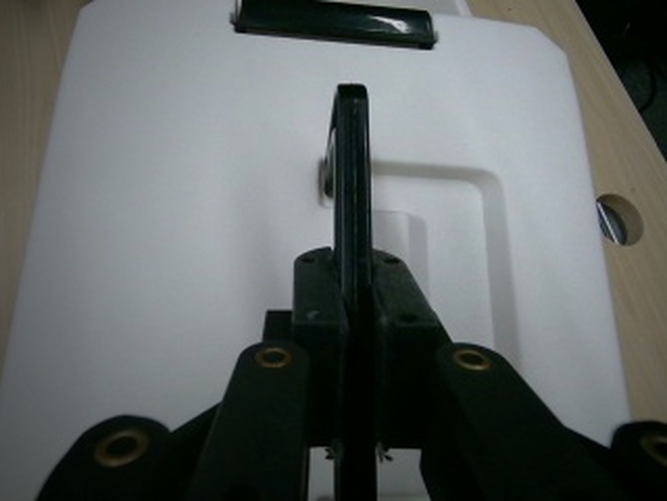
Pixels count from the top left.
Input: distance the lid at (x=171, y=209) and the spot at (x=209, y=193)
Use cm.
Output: 1.1 cm
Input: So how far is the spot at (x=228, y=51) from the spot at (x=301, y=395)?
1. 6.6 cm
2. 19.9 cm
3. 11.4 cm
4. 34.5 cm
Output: 3
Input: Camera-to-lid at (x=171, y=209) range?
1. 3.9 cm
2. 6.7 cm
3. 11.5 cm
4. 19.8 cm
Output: 3
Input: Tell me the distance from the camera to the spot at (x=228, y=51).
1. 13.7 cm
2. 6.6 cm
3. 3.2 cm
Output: 1
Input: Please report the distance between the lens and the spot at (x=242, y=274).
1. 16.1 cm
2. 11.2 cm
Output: 2
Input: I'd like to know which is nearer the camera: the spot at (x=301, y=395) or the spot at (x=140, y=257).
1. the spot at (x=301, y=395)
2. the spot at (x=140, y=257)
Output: 1
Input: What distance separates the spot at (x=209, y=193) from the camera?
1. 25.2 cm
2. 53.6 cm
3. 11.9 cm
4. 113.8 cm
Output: 3
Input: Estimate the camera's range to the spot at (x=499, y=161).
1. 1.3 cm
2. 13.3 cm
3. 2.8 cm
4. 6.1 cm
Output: 2
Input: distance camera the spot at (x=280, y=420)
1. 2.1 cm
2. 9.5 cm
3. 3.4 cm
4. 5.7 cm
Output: 4
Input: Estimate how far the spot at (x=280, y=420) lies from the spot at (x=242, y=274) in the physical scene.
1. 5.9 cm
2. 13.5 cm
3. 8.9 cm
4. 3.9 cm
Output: 1
